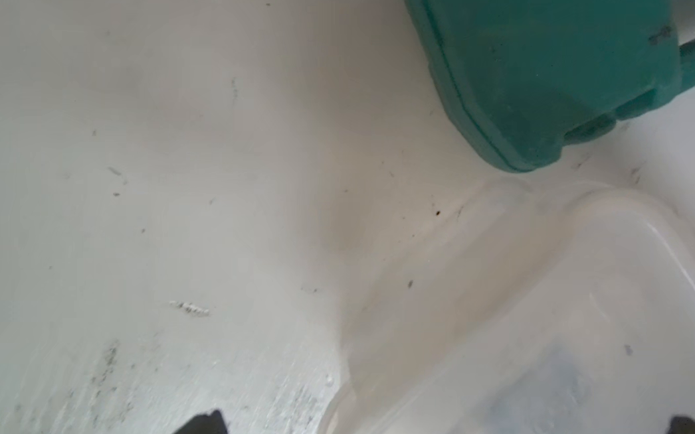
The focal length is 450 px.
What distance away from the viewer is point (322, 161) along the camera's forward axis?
180 millimetres

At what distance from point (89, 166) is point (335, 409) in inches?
4.91

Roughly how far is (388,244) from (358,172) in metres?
0.030

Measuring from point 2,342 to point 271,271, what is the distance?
0.091 m

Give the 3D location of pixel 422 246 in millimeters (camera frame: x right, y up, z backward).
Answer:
(32, -11, -183)

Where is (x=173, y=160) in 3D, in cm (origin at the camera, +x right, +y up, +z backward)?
(-6.1, 2.0, -18.0)

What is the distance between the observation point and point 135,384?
0.617 feet

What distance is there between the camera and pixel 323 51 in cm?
17.6

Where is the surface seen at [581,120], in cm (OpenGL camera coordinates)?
(7.3, 2.8, -12.6)

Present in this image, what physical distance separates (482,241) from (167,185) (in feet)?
0.404

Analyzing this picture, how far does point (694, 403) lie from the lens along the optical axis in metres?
0.191

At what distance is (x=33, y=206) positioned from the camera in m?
0.182

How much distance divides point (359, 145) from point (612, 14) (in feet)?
0.332

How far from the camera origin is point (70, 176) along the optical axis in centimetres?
18.1

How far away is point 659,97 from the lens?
0.129 meters

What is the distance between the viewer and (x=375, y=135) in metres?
0.179

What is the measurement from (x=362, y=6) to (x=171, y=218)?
0.104 m

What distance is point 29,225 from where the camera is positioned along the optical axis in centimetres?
18.3
